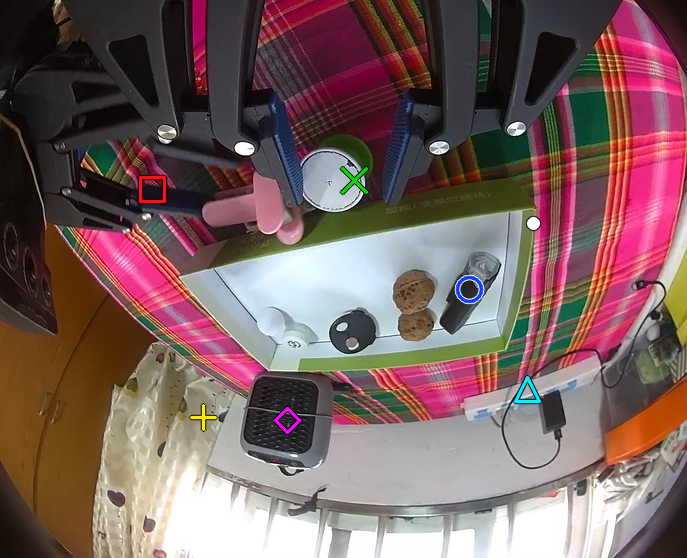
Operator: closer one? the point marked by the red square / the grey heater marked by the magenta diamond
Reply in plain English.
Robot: The point marked by the red square is in front.
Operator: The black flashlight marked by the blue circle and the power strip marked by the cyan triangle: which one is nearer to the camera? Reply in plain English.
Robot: I'd say the black flashlight.
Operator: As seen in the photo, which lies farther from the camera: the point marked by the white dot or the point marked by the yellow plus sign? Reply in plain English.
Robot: That would be the point marked by the yellow plus sign.
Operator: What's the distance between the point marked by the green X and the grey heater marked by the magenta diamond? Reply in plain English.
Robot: approx 287 mm
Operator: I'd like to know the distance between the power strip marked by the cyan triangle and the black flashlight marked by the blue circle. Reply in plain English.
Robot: My estimate is 306 mm.
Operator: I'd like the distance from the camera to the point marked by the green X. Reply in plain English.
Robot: That's 117 mm.
